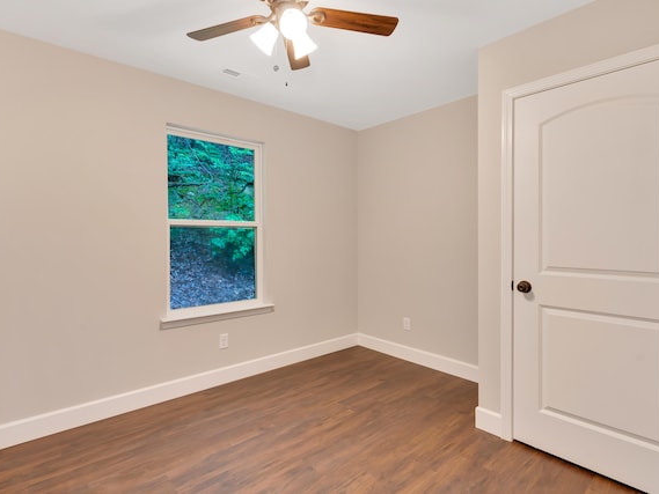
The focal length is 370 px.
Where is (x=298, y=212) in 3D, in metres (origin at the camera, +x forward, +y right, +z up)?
(3.62, -0.31, 0.35)

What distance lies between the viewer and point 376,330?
400 cm

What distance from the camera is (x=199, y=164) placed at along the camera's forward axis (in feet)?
10.0

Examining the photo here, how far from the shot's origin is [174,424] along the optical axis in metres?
2.42

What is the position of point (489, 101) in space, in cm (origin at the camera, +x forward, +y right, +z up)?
(233, 101, 92)

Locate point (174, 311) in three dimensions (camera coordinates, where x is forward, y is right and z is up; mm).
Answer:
(2904, -1246, -520)

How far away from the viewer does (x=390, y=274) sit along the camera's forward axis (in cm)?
385

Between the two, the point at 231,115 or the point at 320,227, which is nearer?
the point at 231,115

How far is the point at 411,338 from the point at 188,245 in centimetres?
229

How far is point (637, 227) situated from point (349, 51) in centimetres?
191

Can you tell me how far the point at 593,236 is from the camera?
1.95 m

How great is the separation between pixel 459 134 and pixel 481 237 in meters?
1.25

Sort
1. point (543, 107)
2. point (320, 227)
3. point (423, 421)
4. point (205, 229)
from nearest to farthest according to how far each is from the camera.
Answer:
1. point (543, 107)
2. point (423, 421)
3. point (205, 229)
4. point (320, 227)

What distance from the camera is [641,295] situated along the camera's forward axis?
1814 millimetres

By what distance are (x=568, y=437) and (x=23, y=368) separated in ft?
10.5

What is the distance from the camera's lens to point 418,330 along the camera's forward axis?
3.60 meters

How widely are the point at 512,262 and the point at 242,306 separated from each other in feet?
7.21

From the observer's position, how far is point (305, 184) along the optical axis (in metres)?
3.68

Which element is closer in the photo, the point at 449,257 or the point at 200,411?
the point at 200,411

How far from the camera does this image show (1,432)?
210 cm

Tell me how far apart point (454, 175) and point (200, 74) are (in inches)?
88.7

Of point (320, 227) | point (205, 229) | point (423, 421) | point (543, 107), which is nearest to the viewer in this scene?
point (543, 107)
